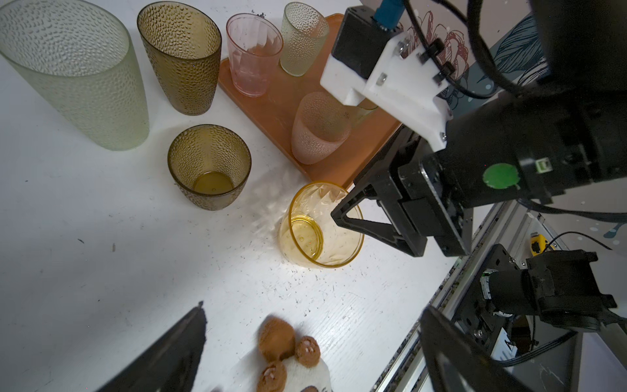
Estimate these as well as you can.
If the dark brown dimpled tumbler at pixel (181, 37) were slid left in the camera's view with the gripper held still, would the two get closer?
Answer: no
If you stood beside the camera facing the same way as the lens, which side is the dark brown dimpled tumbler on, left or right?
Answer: left
